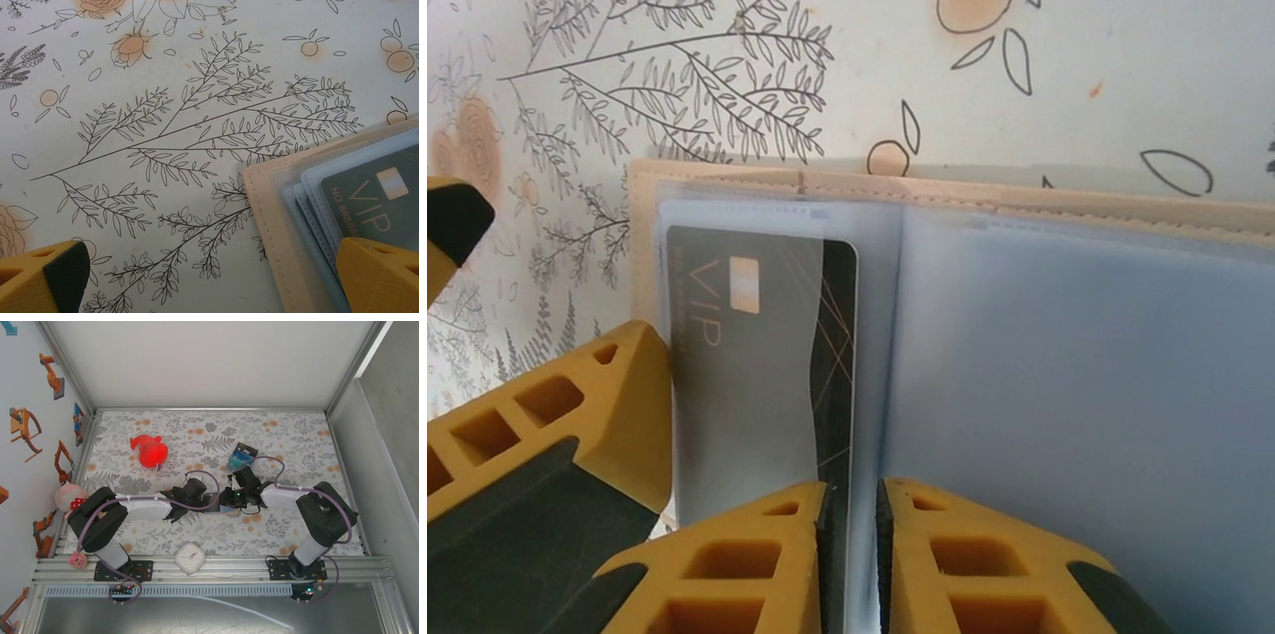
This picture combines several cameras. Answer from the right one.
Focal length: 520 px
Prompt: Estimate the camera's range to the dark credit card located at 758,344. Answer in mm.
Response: Its depth is about 107 millimetres.

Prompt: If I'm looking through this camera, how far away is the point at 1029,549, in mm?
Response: Around 66 millimetres.

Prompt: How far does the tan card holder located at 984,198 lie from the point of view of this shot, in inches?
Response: It's 3.4 inches away.

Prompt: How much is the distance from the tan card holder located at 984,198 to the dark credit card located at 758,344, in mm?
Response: Around 52 millimetres.

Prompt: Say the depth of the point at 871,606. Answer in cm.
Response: That's 11.0 centimetres.

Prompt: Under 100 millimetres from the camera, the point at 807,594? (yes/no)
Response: Yes

